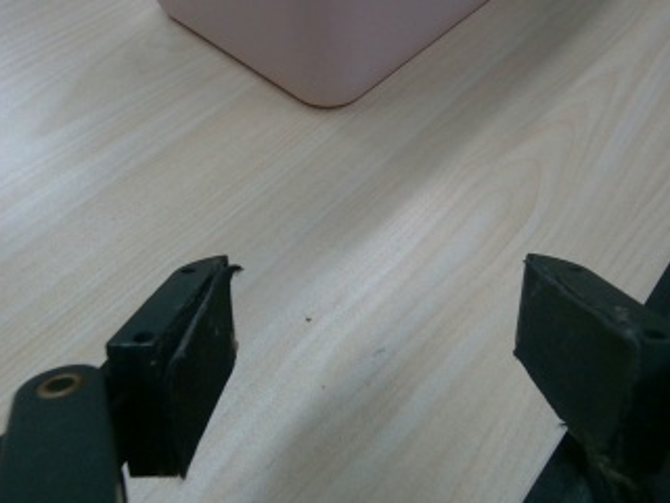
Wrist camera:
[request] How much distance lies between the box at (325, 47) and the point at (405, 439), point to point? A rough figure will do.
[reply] Around 15 cm
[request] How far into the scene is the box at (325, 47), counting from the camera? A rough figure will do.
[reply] Around 18 cm
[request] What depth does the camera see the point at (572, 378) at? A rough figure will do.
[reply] Around 8 cm
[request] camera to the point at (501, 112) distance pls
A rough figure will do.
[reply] Around 21 cm
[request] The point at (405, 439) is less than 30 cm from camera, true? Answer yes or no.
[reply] Yes
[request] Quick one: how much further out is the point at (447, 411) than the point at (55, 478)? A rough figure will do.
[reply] Around 9 cm
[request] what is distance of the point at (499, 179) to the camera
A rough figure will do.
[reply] Around 18 cm
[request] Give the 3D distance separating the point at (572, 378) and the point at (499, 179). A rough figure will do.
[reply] Around 12 cm
